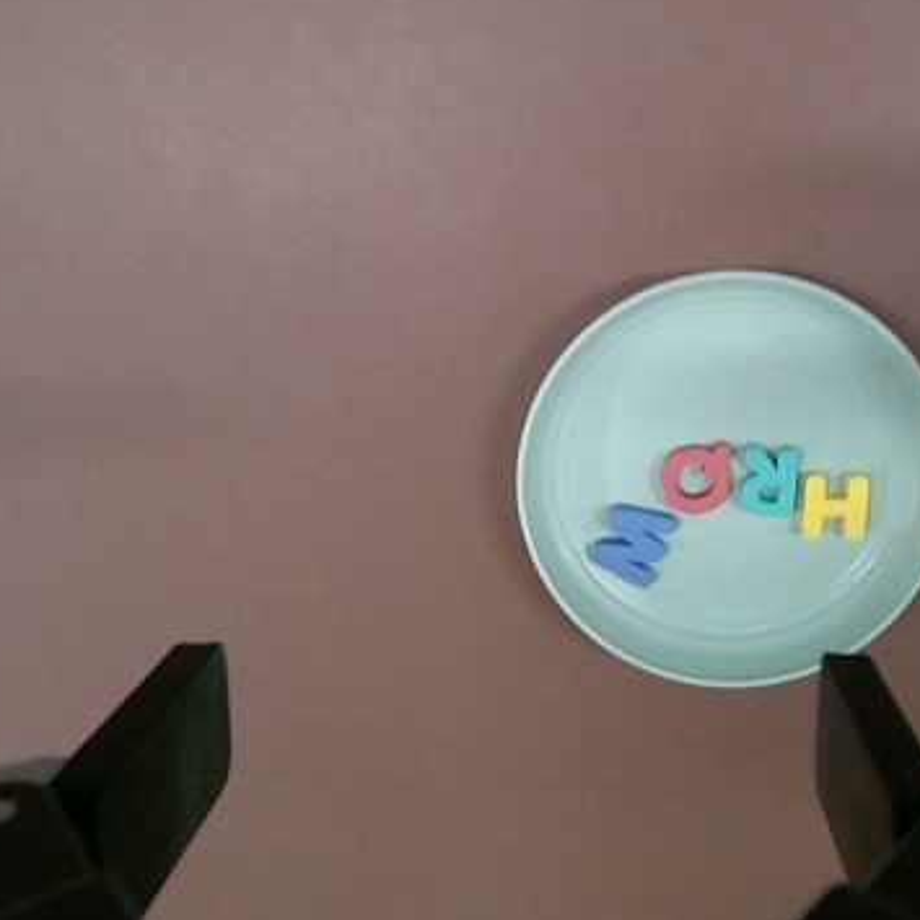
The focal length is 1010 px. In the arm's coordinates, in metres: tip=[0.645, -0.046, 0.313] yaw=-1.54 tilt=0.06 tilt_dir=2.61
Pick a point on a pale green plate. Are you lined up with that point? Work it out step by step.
Pale green plate: pixel (739, 358)
Spot straight below the gripper: (588, 365)
Gap right in the picture ≈ 0.071 m
Gap up in the picture ≈ 0.001 m
Picture right, in the arm's axes = (cos(yaw), sin(yaw)) = (cos(-1.54), sin(-1.54)) = (0.031, -1.000)
Picture up, in the arm's axes = (-sin(yaw), cos(yaw)) = (1.000, 0.031)
Move = gap right * picture right + gap up * picture up = 0.071 * (0.031, -1.000) + 0.001 * (1.000, 0.031) = (0.003, -0.071) m
Target = tip + move = (0.645, -0.046) + (0.003, -0.071) = (0.648, -0.117) m
Length of the move = sqrt(0.003^2 + (-0.071)^2) = 0.071 m
Lined up (within 0.02 m)? 0.071 >= 0.02, so no
